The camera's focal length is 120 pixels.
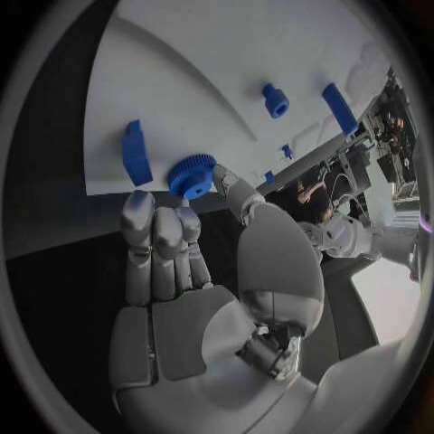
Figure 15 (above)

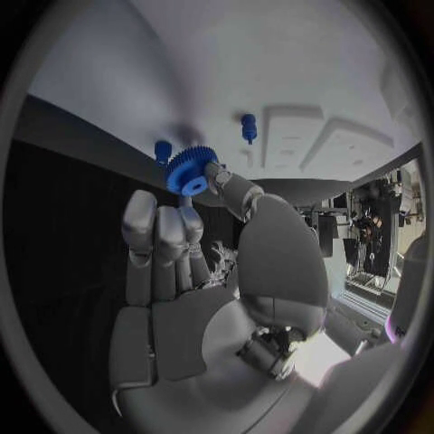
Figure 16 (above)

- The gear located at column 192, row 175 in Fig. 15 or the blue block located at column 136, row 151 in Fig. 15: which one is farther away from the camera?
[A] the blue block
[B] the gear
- [B]
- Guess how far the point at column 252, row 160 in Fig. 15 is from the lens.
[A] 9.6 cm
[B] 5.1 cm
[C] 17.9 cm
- [C]
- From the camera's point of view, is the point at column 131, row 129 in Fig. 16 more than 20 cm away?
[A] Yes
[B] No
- [B]
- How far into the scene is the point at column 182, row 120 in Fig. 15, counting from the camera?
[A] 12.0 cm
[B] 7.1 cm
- [B]
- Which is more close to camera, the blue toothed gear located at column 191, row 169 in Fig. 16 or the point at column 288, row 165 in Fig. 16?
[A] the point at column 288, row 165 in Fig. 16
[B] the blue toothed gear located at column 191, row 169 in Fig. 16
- [B]
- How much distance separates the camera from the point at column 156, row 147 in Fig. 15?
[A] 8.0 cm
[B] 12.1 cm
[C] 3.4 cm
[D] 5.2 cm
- [A]
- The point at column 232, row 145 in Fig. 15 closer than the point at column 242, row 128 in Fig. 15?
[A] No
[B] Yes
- [A]
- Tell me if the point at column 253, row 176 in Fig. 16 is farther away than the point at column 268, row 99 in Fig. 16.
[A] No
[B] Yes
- [B]
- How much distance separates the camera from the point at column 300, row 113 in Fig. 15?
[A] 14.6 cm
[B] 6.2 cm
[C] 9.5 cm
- [C]
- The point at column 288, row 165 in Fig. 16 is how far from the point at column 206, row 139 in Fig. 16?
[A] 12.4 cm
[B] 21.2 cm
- [A]
